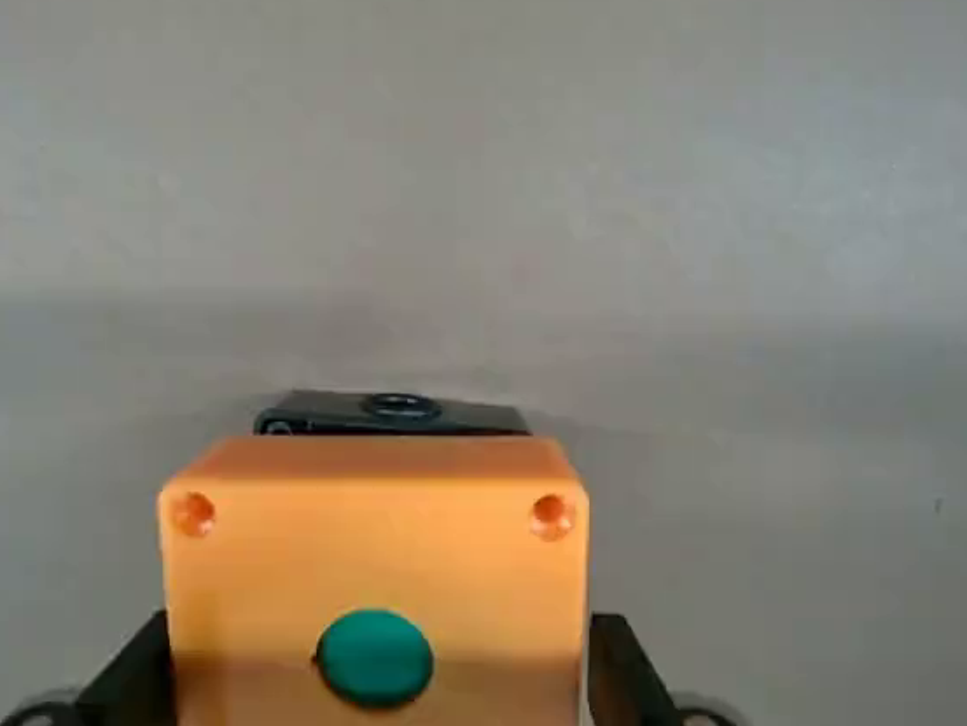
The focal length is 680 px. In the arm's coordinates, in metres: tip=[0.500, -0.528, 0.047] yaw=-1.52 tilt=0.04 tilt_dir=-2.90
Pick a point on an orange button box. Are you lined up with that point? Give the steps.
Orange button box: pixel (375, 621)
Going straight down, the gripper lands at: (395, 623)
Offset right in the picture ≈ -0.002 m
Offset up in the picture ≈ 0.017 m
Picture right, in the arm's axes = (cos(yaw), sin(yaw)) = (cos(-1.52), sin(-1.52)) = (0.051, -0.999)
Picture up, in the arm's axes = (-sin(yaw), cos(yaw)) = (0.999, 0.051)
Move = offset right · picture right + offset up · picture up = -0.002 · (0.051, -0.999) + 0.017 · (0.999, 0.051) = (0.017, 0.003) m
Goal = tip + move = (0.500, -0.528) + (0.017, 0.003) = (0.517, -0.525) m
Length of the move = √(0.017² + 0.003²) = 0.017 m
Lined up (within 0.02 m)? 0.017 < 0.02, so yes
